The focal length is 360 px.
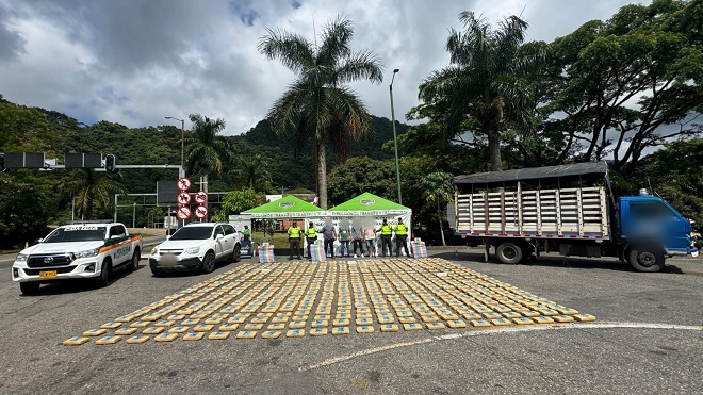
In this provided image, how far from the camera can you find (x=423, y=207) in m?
22.9

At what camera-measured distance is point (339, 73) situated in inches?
774

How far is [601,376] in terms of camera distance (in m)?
3.73

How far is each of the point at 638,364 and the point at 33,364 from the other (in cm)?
714

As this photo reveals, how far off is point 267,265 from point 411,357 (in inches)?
376

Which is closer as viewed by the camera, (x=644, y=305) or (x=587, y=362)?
(x=587, y=362)

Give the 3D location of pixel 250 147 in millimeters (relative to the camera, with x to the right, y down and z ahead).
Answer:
(-19375, -9636, 69312)

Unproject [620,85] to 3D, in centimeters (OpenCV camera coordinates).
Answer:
(1435, -597, 1922)

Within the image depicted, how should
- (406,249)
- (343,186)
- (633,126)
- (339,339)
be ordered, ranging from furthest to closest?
(343,186), (633,126), (406,249), (339,339)

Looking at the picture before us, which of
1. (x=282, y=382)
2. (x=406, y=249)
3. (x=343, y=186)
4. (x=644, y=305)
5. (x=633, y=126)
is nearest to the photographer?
(x=282, y=382)

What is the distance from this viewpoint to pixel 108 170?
1881 centimetres

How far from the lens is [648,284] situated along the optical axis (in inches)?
336

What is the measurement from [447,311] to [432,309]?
285 mm

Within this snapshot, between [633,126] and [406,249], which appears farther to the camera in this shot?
[633,126]

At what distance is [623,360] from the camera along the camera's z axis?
4117 millimetres

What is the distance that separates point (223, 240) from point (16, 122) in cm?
2657

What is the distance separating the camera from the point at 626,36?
16641 mm

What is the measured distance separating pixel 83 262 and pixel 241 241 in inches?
281

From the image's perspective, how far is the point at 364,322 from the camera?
19.1ft

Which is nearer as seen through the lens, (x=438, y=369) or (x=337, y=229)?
(x=438, y=369)

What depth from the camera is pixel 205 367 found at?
13.9ft

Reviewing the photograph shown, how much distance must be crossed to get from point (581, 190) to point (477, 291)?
577 centimetres

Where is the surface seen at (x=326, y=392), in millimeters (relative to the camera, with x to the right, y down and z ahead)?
(-245, 1909, 3527)
